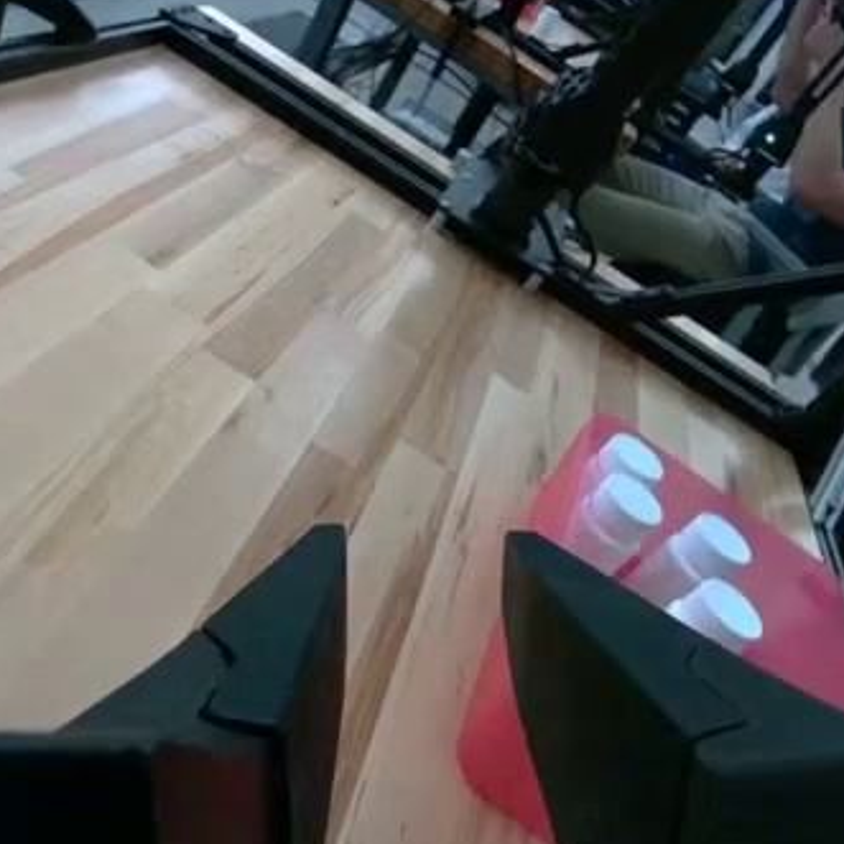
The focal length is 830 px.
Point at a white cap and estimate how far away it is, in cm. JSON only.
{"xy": [715, 549], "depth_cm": 44.6}
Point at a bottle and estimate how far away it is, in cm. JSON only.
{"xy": [613, 521], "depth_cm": 43.3}
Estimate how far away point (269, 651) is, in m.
0.071
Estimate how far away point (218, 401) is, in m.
0.449
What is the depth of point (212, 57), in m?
0.775
